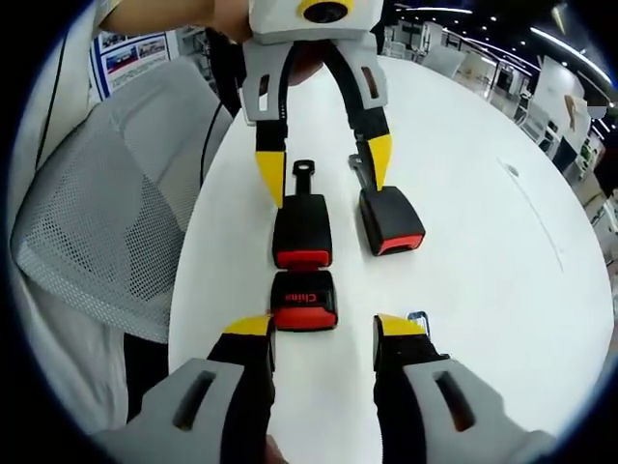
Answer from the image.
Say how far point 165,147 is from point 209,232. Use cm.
Approx. 16.3 centimeters.
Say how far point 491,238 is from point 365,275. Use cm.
Approx. 19.7 centimeters.
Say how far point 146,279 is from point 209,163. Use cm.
Approx. 21.9 centimeters.
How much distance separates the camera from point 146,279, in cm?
Approx. 15.5 centimeters.
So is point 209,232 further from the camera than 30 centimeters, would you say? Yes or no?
No.
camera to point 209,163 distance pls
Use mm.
Approx. 300 millimeters.
